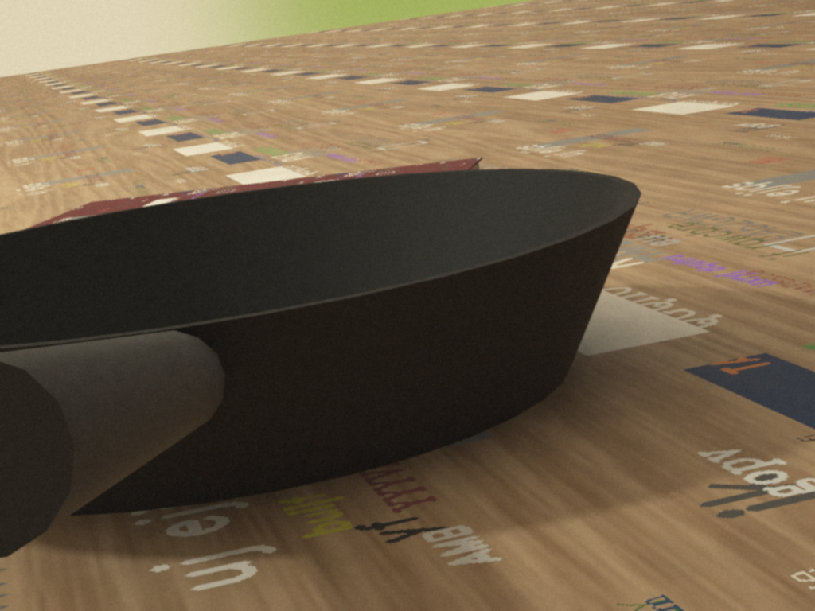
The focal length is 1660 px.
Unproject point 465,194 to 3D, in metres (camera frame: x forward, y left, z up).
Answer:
(0.540, -0.019, 0.036)

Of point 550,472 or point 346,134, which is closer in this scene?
point 550,472

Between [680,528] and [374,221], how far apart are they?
0.856ft

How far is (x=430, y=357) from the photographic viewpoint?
14.55 inches

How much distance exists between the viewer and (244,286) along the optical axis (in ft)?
1.842

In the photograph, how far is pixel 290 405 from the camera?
1.181 feet

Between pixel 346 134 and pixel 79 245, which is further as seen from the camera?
pixel 346 134

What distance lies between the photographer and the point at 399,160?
1043 mm

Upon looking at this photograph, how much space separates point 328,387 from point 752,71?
3.434 ft

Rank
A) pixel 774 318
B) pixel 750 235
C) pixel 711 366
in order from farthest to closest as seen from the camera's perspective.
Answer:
pixel 750 235
pixel 774 318
pixel 711 366

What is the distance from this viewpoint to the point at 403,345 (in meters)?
0.363

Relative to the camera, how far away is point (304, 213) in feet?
1.860

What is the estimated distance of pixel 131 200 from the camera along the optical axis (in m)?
0.877

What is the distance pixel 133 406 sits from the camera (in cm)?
22.0

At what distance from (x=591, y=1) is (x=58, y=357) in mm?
4054

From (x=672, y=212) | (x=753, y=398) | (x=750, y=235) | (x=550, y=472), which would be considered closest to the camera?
(x=550, y=472)

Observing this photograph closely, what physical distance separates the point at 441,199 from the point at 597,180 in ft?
0.250

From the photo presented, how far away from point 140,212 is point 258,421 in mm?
223

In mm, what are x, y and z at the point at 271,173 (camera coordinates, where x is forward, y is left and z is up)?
(1069, 88, 85)

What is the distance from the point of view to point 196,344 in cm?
33.0

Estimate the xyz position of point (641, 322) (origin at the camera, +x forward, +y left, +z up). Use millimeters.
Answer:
(493, -70, -5)

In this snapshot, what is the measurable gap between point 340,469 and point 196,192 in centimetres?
51.4
